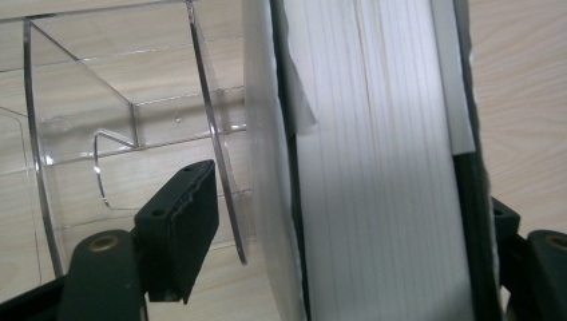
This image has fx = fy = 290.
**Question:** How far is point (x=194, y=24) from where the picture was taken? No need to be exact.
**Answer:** 158 millimeters

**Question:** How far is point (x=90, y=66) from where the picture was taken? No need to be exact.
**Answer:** 262 millimeters

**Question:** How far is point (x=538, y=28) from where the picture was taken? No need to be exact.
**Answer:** 321 millimeters

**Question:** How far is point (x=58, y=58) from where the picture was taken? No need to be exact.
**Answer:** 167 millimeters

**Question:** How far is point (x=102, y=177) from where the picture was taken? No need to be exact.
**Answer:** 249 millimeters

